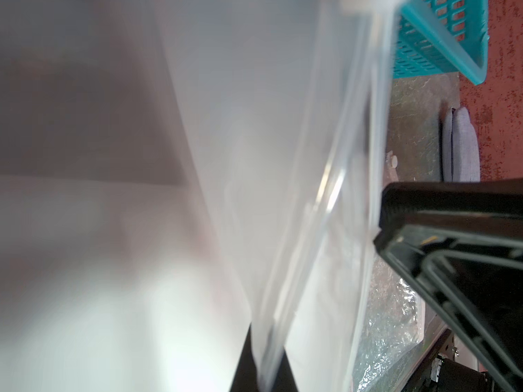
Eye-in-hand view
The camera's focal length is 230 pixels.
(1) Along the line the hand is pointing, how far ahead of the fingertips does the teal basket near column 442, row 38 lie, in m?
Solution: 0.121
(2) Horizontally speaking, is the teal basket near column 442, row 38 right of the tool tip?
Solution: yes
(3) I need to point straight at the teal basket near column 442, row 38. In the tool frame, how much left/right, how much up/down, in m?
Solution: 0.120 right, then 0.107 up
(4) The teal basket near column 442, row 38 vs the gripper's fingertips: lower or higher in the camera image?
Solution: higher
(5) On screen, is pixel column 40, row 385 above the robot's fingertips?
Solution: no
